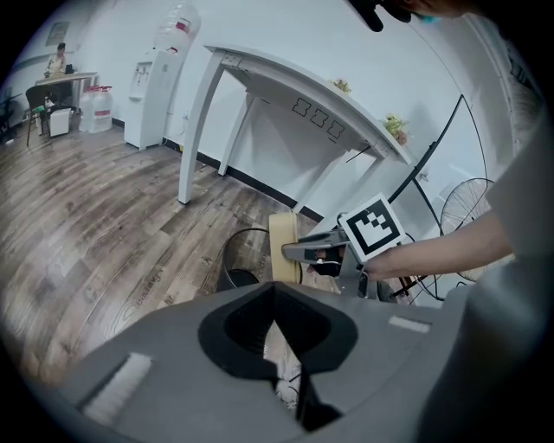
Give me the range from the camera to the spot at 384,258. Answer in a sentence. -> It's about 161 mm away.
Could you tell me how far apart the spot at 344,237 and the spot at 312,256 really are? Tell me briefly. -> Estimated: 59 mm.
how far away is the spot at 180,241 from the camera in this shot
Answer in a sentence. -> The spot at 180,241 sits about 507 mm away.
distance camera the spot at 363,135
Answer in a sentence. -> I'd say 372 mm.
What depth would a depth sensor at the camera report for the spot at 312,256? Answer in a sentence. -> Its depth is about 198 mm.
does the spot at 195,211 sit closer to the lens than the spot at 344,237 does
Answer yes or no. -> no
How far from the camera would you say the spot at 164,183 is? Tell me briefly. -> 675 mm, roughly.
